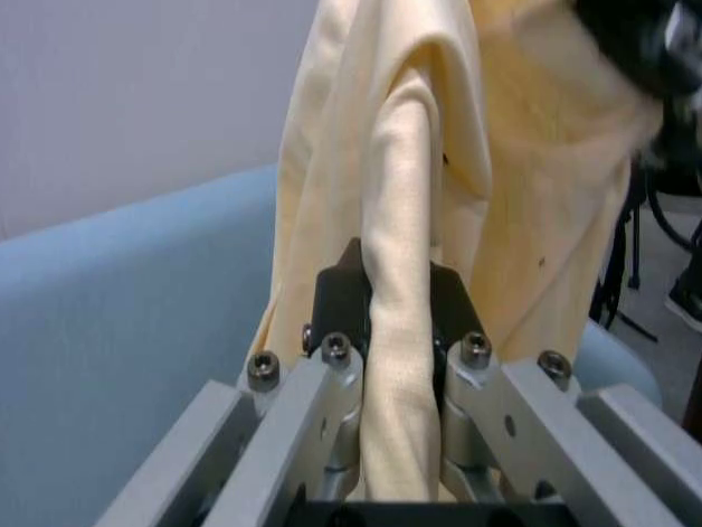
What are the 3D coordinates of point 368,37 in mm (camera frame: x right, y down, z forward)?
(7, -66, 142)

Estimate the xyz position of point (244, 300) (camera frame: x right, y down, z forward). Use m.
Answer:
(-0.191, 0.049, 0.641)

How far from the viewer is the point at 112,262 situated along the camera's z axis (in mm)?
482

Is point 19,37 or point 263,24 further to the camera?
point 263,24

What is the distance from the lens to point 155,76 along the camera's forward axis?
1.849 feet

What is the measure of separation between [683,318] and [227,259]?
2.15 m

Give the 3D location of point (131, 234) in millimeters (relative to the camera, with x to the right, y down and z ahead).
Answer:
(-314, -31, 509)

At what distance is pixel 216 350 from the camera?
0.61 metres

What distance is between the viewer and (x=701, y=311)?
170.2 centimetres

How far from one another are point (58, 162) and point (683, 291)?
2442mm

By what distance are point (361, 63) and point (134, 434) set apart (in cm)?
54.8

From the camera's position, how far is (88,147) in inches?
20.23

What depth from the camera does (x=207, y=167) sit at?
65.2 centimetres

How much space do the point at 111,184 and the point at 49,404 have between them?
0.25 metres

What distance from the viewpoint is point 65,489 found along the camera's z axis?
45.4cm

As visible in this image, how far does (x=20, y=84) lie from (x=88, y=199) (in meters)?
0.13

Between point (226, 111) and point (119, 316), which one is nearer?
point (119, 316)

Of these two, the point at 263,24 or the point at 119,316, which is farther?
the point at 263,24

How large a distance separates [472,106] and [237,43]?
25.46 inches

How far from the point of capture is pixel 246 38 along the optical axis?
675 millimetres

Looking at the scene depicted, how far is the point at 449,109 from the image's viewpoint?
13.2cm
